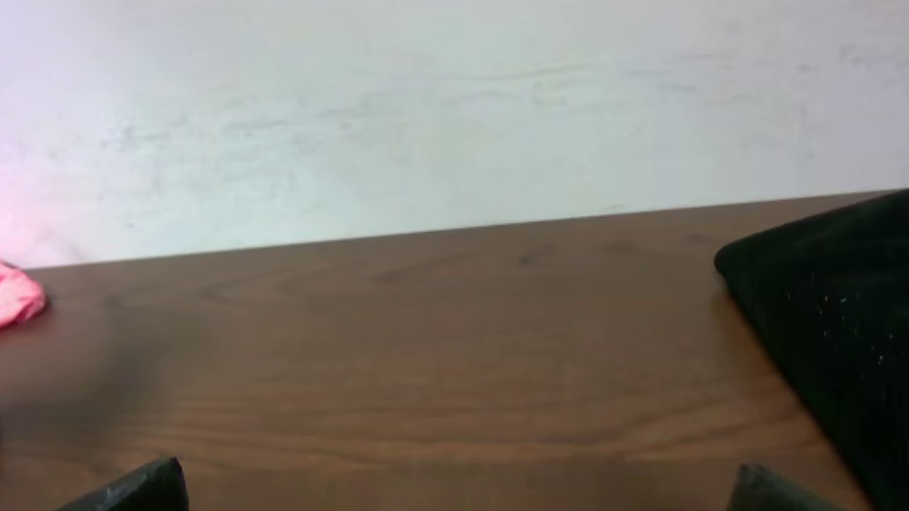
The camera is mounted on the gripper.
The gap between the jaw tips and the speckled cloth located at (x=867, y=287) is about 0.337 m.
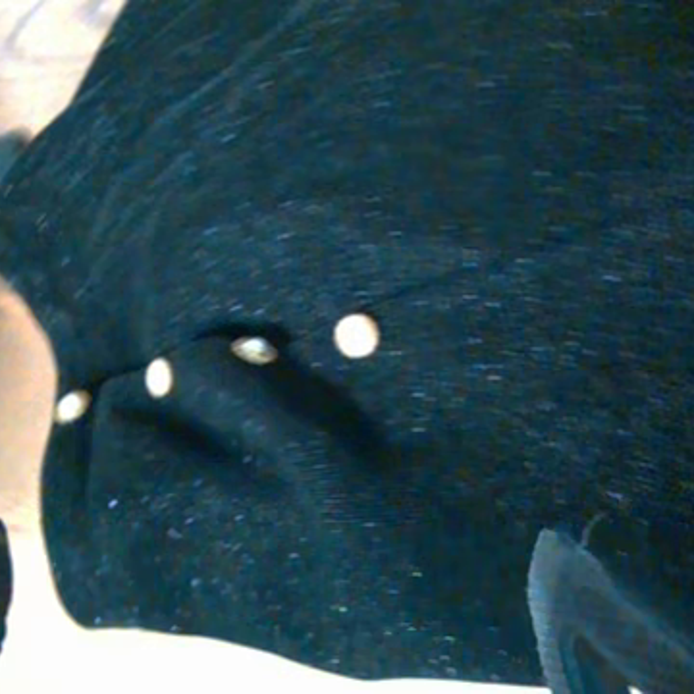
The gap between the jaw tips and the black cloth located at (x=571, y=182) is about 0.264 m.
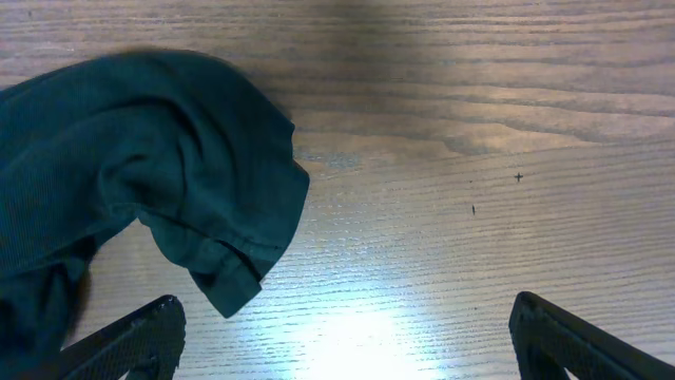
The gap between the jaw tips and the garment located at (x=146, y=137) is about 0.151 m.
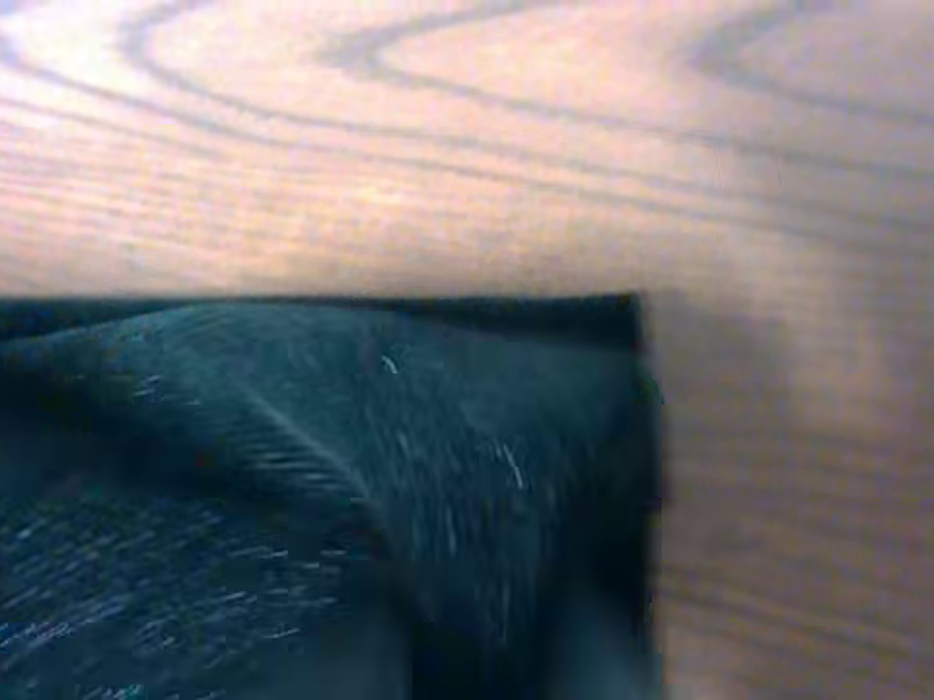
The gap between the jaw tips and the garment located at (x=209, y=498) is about 0.112 m.
